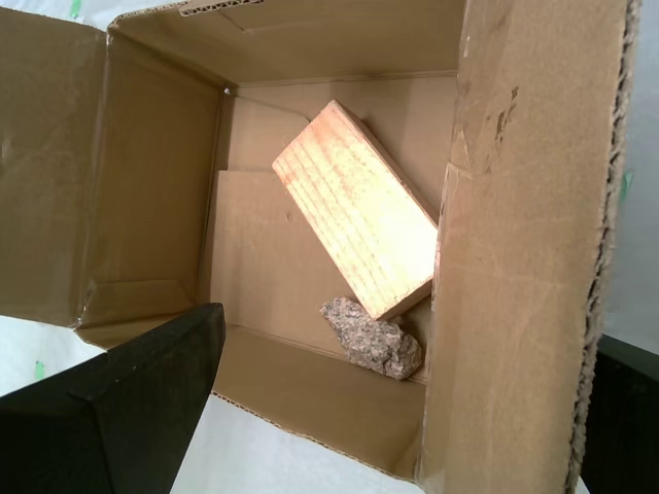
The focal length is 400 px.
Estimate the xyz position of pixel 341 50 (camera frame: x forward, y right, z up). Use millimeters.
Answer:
(240, 3, 119)

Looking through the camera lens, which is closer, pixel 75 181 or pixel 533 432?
pixel 533 432

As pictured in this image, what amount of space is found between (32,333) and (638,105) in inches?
23.80

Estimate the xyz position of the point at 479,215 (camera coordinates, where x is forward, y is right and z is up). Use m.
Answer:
(0.116, 0.041, 0.010)

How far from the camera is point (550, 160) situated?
0.087m

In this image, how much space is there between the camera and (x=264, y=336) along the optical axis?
12.20 inches

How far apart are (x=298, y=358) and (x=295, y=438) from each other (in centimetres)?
7.2

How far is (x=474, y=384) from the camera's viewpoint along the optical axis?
0.111m

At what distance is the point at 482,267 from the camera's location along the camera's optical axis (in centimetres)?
11.2

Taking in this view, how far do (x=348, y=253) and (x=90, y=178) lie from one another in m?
0.171

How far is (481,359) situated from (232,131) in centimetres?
28.5

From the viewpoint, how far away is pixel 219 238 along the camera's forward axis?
329 mm

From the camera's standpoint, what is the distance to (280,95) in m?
0.308

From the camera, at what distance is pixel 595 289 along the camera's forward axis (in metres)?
0.072

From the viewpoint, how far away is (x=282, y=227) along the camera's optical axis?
0.987 feet

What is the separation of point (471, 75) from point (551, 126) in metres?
0.052

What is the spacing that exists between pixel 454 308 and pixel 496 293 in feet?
0.088

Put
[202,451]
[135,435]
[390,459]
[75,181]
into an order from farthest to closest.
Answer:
[202,451], [75,181], [390,459], [135,435]

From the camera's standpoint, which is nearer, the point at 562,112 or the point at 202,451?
the point at 562,112

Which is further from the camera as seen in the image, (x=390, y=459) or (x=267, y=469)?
(x=267, y=469)

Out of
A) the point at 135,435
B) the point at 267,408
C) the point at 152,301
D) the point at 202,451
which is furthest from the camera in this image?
the point at 202,451

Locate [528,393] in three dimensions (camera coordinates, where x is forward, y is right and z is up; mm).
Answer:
(86, 41, -31)

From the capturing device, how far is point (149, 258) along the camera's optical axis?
0.297m
